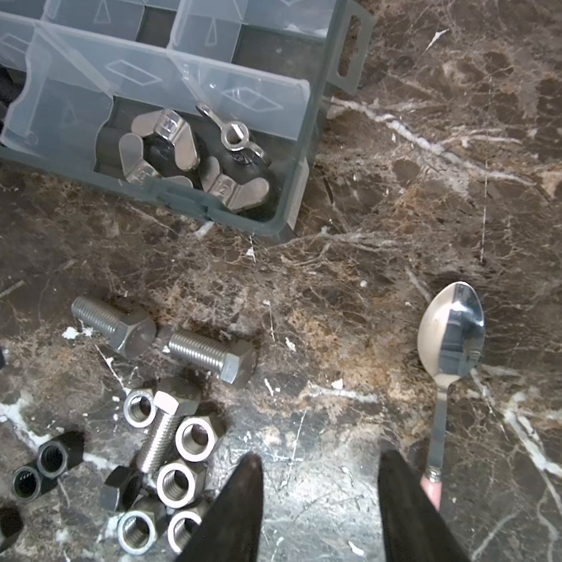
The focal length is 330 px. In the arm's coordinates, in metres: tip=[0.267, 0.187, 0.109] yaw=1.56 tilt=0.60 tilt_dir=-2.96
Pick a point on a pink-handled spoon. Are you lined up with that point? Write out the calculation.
Pink-handled spoon: at (452, 330)
Spot straight below the gripper: (339, 396)
Gap right in the image ≈ 0.061 m
Gap up in the image ≈ 0.037 m
Image right, in the arm's axes = (cos(yaw), sin(yaw)) = (cos(1.56), sin(1.56)) = (0.011, 1.000)
Image up, in the arm's axes = (-sin(yaw), cos(yaw)) = (-1.000, 0.011)
Move = gap right × image right + gap up × image up = 0.061 × (0.011, 1.000) + 0.037 × (-1.000, 0.011) = (-0.036, 0.061) m
Goal = tip + move = (0.267, 0.187) + (-0.036, 0.061) = (0.231, 0.248) m
Length of the move = √((-0.036)² + 0.061²) = 0.071 m
Lined up (within 0.02 m)? 0.071 ≥ 0.02, so no
